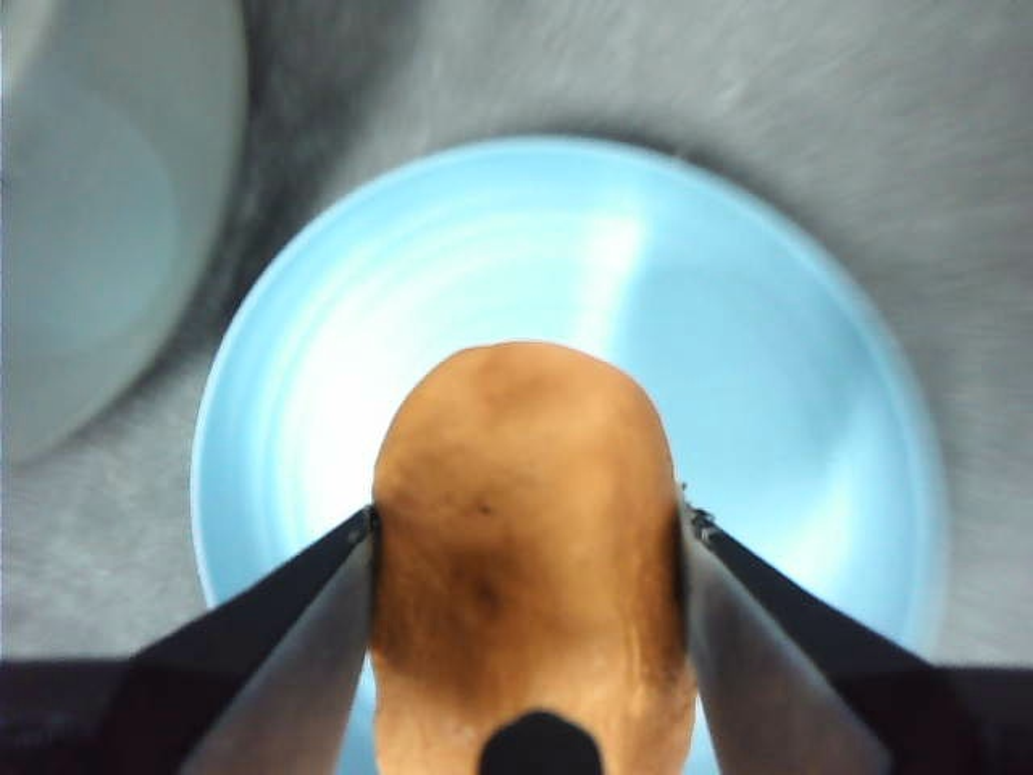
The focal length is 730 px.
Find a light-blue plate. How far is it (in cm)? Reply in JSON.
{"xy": [615, 251], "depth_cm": 20.2}
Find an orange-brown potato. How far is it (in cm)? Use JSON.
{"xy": [525, 493], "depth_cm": 10.9}
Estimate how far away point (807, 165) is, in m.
0.20
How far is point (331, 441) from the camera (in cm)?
22.3
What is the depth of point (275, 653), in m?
0.08
